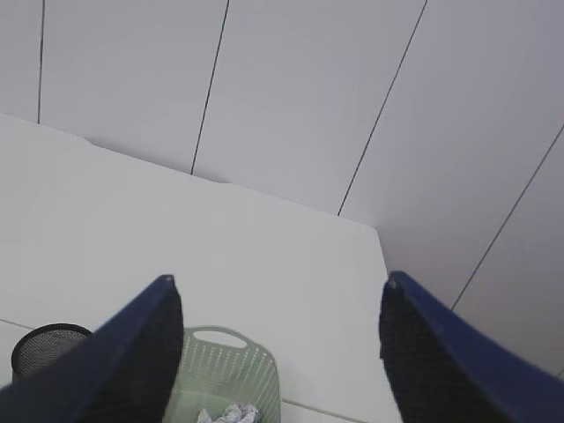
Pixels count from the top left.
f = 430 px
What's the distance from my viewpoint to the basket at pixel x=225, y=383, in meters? 0.570
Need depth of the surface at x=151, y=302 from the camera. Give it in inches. 3.9
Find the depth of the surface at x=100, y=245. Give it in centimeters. 77.0
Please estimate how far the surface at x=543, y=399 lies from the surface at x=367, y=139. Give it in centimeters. 98.0
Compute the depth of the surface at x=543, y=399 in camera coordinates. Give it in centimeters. 6.4
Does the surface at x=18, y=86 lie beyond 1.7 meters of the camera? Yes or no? No
